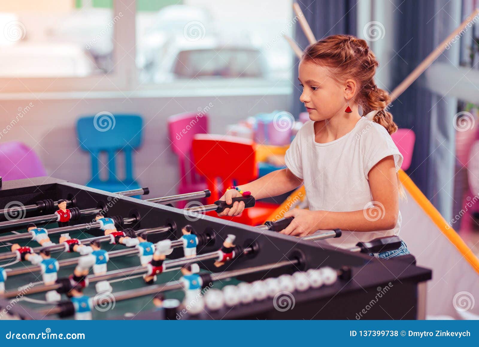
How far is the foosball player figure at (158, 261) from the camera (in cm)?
118.0
